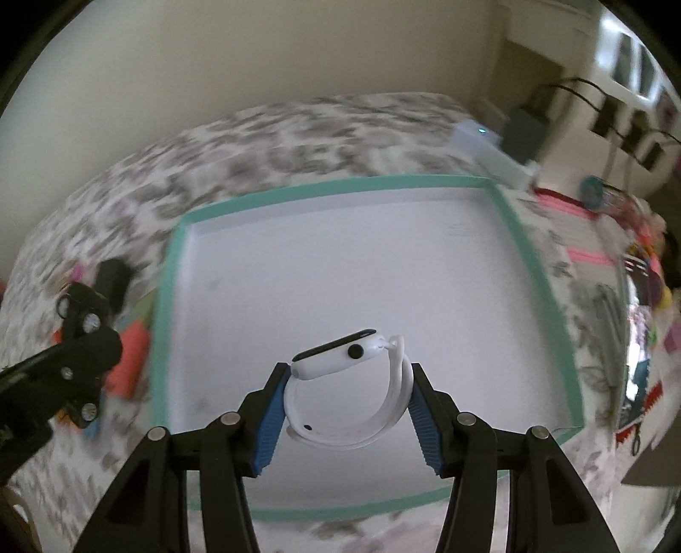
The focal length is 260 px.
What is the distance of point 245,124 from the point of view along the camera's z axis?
305mm

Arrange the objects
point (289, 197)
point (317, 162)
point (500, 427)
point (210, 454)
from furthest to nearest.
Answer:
point (317, 162)
point (289, 197)
point (500, 427)
point (210, 454)

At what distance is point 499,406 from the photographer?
0.482ft

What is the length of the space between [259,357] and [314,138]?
0.26m

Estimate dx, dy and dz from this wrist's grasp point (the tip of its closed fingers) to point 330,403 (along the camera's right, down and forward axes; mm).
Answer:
(-10, 29, 26)

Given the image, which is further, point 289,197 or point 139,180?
point 139,180

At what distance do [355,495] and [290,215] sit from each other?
21.8 cm

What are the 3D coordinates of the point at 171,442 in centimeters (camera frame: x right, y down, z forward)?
(-5.5, 4.6, 6.1)

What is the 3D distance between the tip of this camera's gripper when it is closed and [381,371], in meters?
0.04

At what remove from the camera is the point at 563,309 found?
174 mm

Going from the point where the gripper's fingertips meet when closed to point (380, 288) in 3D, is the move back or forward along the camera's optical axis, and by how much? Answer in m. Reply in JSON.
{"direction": "forward", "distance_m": 0.056}

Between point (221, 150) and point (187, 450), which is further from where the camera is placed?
point (221, 150)

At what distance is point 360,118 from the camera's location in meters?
0.29

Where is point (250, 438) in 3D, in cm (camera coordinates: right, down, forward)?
(-2.8, 4.2, 6.7)

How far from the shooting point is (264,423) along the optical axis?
0.242ft

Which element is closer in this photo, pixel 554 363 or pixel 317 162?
pixel 554 363

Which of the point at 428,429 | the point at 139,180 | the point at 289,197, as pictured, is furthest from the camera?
the point at 139,180

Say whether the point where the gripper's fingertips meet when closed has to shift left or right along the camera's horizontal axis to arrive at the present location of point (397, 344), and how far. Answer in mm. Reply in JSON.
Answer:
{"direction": "right", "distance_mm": 19}

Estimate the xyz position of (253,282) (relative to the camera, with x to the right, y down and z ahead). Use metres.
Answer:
(-0.070, -0.013, 0.191)

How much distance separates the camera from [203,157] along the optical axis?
0.28 m

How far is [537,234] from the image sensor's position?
208mm

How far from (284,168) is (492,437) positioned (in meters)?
0.28

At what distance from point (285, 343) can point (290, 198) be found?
11.6cm

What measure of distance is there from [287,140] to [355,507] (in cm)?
36.2

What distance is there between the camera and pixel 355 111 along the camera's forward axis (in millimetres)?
304

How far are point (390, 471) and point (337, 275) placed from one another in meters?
0.14

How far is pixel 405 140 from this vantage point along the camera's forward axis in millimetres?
267
